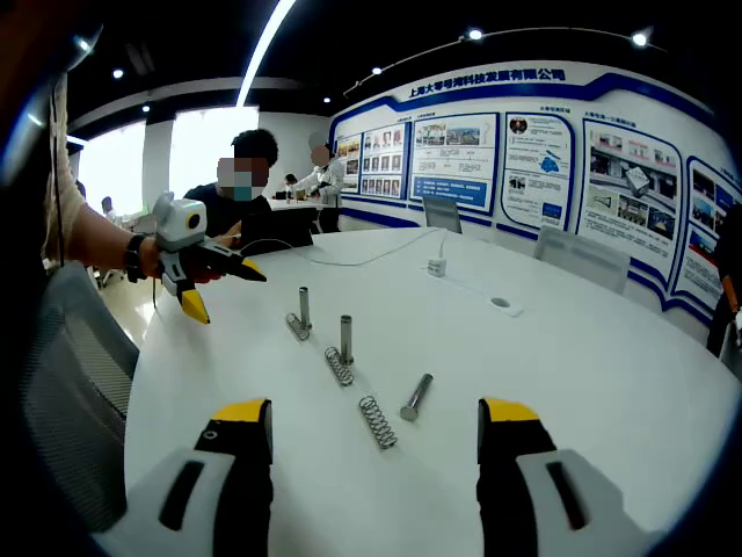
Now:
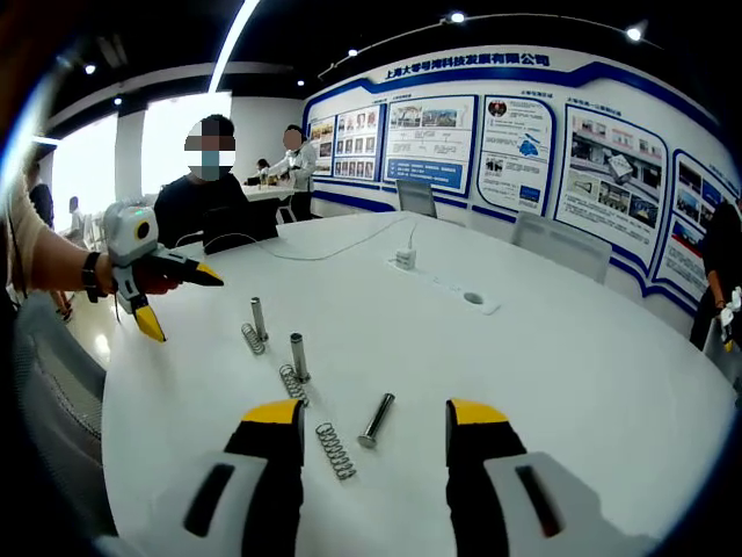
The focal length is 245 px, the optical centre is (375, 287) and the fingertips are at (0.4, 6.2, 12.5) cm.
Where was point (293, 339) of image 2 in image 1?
[344, 319]
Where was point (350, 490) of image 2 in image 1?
[392, 458]
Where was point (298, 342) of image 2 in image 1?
[347, 323]
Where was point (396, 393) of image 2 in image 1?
[433, 375]
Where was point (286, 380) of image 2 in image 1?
[331, 361]
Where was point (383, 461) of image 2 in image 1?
[422, 432]
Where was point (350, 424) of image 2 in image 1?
[391, 399]
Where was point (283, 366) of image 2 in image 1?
[328, 348]
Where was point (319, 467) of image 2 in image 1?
[361, 436]
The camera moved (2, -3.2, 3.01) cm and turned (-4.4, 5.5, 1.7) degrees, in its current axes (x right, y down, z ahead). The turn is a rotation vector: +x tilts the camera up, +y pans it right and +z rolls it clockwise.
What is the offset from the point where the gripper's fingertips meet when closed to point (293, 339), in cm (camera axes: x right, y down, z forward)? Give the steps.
In image 1: (344, 319)
Lens distortion: too large to triangulate
Depth by eye ≈ 21.3 cm
Right of the camera ≈ -7.5 cm
Down from the camera ≈ 4.8 cm
Offset = (right, down, depth) - fingertips = (-7.5, 4.8, 21.3) - (0.4, 6.2, 12.5) = (-7.9, -1.4, 8.8) cm
Between the fingers? no
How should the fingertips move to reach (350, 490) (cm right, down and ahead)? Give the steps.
In image 1: (392, 458)
Lens distortion: too large to triangulate
Depth by eye ≈ 13.6 cm
Right of the camera ≈ -1.9 cm
Down from the camera ≈ 15.3 cm
Offset = (right, down, depth) - fingertips = (-1.9, 15.3, 13.6) - (0.4, 6.2, 12.5) = (-2.3, 9.1, 1.1) cm
Between the fingers? no
